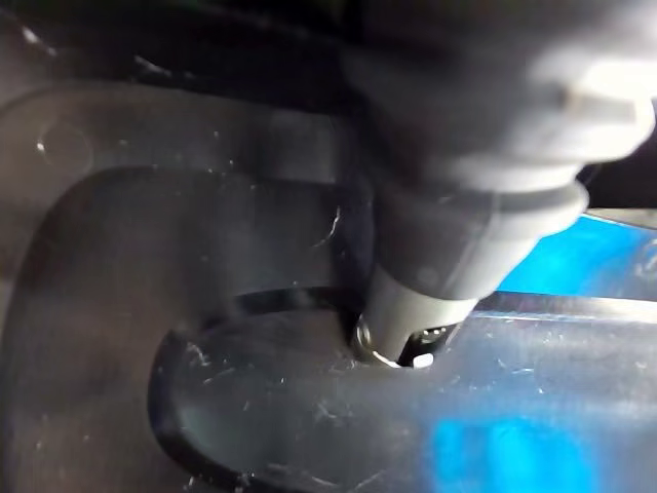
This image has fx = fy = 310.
**The surface at (185, 73) and the surface at (304, 334): distance?**
4.0 inches

**How far from the camera would you say the surface at (185, 73) is?**
4.4 inches

**Could you estimate how far the surface at (304, 334) is from the camera?**
4.3 inches

**How far off is the surface at (261, 243) from whoever took this picture?**
4.5 inches

**Give me the depth of the surface at (70, 62).**
4.3 inches

**Depth to the surface at (130, 339), please.**
4.1 inches

